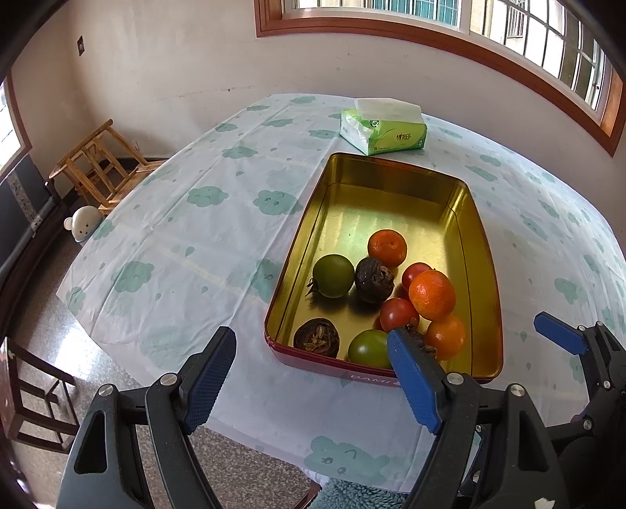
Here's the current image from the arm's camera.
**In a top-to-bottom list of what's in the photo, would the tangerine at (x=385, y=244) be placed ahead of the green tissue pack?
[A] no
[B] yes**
[A]

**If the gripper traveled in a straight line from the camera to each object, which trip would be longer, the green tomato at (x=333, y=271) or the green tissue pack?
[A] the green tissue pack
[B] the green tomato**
[A]

